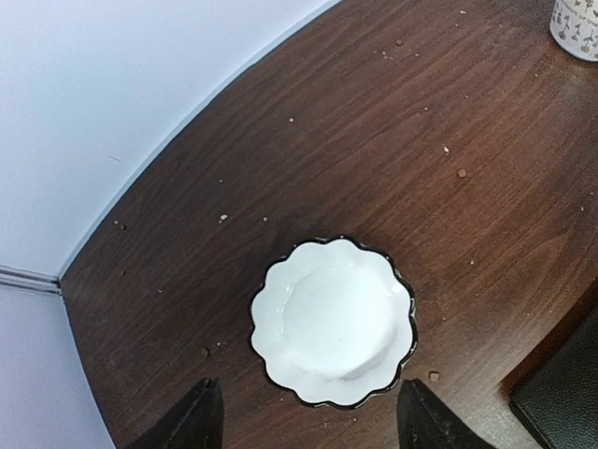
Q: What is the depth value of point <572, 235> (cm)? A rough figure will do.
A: ~22 centimetres
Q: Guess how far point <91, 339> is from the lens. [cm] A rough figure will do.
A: ~40 centimetres
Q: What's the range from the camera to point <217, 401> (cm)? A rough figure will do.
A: ~8 centimetres
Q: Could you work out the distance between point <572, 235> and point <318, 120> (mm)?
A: ~295 millimetres
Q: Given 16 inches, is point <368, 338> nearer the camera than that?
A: yes
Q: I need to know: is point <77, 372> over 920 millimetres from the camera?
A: no
